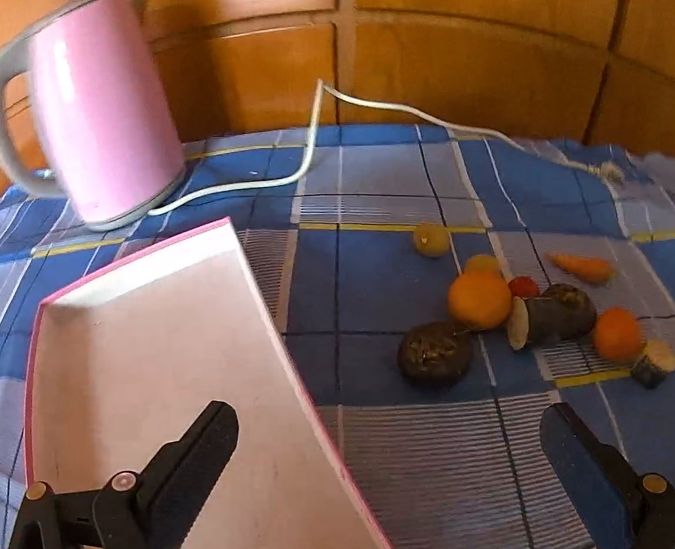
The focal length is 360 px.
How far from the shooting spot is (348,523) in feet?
0.47

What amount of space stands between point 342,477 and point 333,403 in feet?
0.19

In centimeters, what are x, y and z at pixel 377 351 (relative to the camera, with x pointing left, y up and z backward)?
(-2.4, -4.7, -21.9)

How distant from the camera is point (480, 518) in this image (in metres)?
0.14

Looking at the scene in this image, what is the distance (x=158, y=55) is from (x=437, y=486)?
550 mm

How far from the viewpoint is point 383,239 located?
29.2 centimetres

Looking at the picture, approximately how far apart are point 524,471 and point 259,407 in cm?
15.1

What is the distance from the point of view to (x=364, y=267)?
0.27 metres

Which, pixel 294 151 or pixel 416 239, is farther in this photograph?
pixel 294 151

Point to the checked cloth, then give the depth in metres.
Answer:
(450,476), 0.160 metres

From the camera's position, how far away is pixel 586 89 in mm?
387

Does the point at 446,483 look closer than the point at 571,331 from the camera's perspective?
Yes

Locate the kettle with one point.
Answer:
(95, 116)

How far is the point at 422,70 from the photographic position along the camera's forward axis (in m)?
0.40

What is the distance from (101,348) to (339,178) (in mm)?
266

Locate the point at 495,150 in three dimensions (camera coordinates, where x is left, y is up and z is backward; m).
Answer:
(-0.175, 0.145, -0.368)

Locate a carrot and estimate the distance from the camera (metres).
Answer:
(582, 266), 0.252 metres

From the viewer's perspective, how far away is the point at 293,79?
419 mm

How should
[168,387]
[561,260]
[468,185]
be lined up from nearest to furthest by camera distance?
[168,387] < [561,260] < [468,185]

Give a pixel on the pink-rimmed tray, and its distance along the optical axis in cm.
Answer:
(166, 387), 20.1 cm

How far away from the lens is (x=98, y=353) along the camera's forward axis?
0.22 metres
